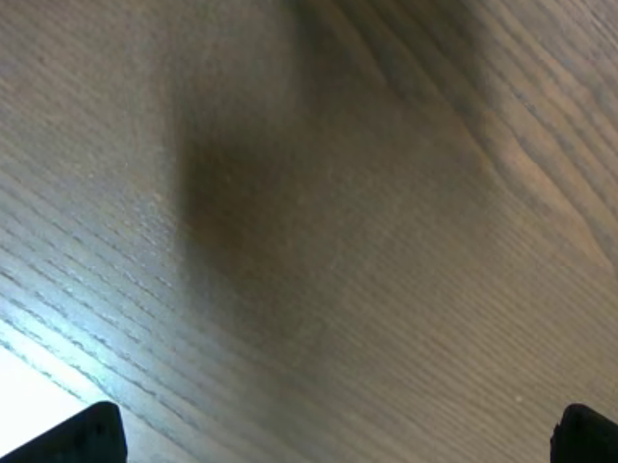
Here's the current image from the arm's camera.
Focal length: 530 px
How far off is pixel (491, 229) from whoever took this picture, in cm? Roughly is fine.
25 cm
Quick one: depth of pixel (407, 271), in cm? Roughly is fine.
24 cm
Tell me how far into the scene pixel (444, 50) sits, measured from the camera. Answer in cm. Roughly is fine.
24 cm
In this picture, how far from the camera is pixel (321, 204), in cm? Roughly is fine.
23 cm
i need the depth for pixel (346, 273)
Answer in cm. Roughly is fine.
23 cm
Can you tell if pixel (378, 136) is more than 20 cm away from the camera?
Yep
